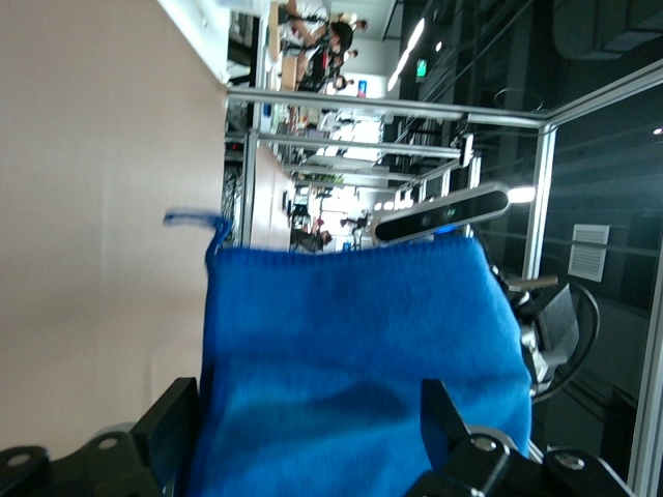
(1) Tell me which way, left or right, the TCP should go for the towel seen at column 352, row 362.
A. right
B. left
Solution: A
